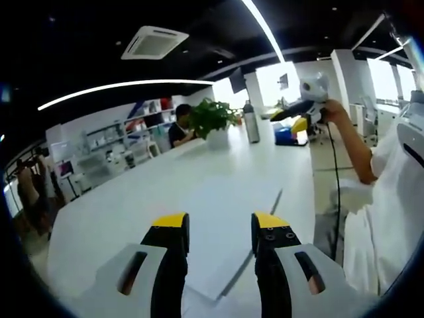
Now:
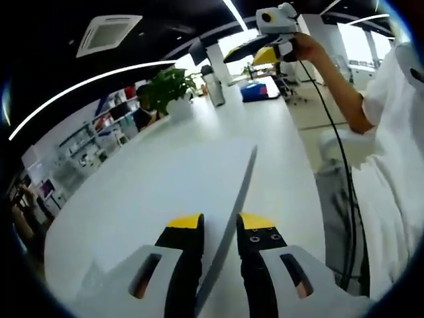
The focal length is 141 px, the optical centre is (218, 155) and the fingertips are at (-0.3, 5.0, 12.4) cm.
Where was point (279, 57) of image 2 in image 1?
[310, 125]
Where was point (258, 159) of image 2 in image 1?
[280, 200]
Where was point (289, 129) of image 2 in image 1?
[308, 178]
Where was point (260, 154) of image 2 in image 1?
[283, 195]
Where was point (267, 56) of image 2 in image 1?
[302, 127]
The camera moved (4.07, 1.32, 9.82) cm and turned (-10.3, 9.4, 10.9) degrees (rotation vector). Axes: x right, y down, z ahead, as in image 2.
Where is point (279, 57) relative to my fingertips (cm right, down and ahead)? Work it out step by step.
Match in image 1: (310, 125)
Lens distortion: too large to triangulate
Estimated depth ≈ 18.3 cm
Right of the camera ≈ 10.5 cm
Down from the camera ≈ -17.0 cm
Offset = (right, down, depth) − fingertips = (10.5, -17.0, 18.3) − (-0.3, 5.0, 12.4) = (10.8, -22.0, 5.9) cm
If I closed now, would that point be between the fingertips? no
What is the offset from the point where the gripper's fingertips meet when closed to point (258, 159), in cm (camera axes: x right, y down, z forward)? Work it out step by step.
Match in image 1: (280, 200)
Lens distortion: too large to triangulate
Estimated depth ≈ 22.1 cm
Right of the camera = (x − centre x) × depth / focal length = (258 − 218) × 22.1 / 141 = 6.3 cm
Down from the camera = (y − centre y) × depth / focal length = (159 − 155) × 22.1 / 141 = 0.6 cm
Offset = (right, down, depth) − fingertips = (6.3, 0.6, 22.1) − (-0.3, 5.0, 12.4) = (6.6, -4.4, 9.7) cm
If I closed now, would that point be between the fingertips? no
